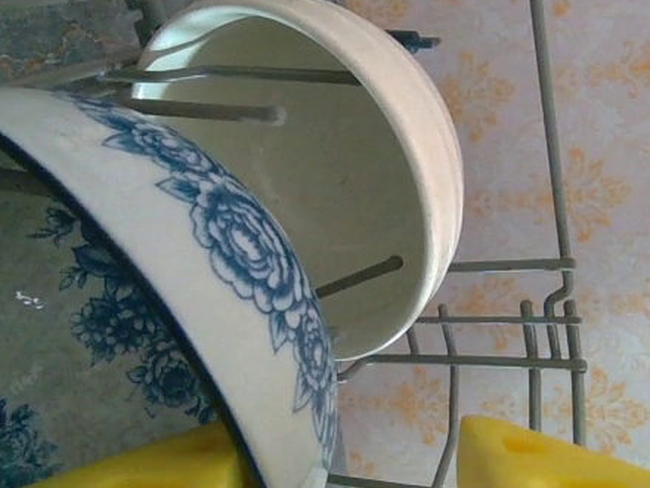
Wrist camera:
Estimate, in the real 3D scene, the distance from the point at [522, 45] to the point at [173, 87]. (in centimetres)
25.3 centimetres
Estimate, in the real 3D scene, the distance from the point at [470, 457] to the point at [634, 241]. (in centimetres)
31.4 centimetres
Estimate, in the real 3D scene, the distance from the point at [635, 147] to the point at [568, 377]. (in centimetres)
15.6 centimetres
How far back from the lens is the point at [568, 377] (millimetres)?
378 millimetres
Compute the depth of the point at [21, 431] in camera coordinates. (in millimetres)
139 millimetres
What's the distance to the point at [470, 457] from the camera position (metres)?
0.082 metres
